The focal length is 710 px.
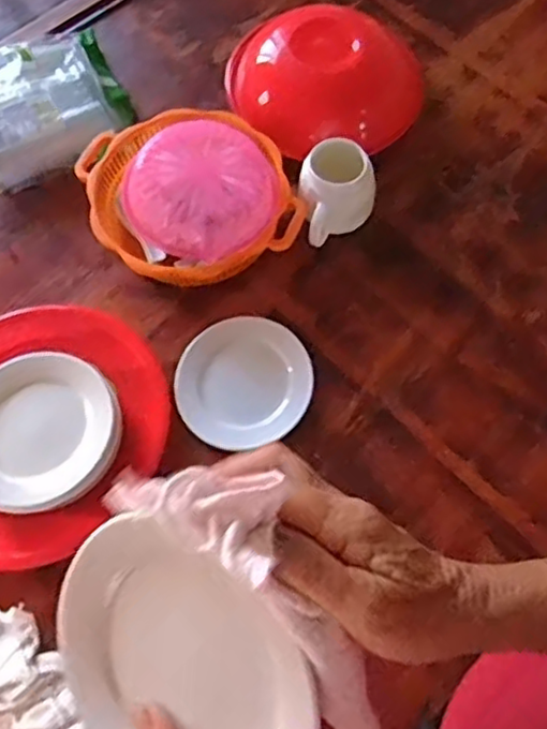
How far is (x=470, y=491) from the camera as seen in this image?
2.491 feet

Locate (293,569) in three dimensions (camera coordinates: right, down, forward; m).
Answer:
(0.010, 0.082, 0.311)

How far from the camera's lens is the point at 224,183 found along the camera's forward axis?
2.551 feet

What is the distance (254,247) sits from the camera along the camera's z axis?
774mm

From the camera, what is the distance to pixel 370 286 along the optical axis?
814 mm

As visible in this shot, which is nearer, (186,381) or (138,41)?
(186,381)

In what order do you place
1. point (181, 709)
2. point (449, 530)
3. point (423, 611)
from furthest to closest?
point (449, 530)
point (181, 709)
point (423, 611)

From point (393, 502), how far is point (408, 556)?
45.9 cm

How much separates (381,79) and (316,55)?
3.45 inches

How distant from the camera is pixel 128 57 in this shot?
0.957 meters

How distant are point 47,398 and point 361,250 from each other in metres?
0.370

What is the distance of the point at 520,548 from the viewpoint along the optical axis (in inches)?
29.02

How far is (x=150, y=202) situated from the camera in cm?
76.0

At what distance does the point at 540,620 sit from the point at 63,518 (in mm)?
531

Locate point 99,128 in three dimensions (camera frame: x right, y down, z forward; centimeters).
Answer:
(-21.0, -29.1, 85.9)

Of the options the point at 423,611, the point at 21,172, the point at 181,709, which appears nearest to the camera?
the point at 423,611

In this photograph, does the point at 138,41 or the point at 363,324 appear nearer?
the point at 363,324

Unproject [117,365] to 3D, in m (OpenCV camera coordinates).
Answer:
(-0.164, -0.005, 0.803)

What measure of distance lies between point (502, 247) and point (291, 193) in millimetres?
273

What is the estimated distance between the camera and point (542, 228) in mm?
841

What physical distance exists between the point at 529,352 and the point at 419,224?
20.0 cm

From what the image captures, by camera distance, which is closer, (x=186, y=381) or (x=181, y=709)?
(x=181, y=709)

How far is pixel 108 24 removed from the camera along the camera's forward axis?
964 mm
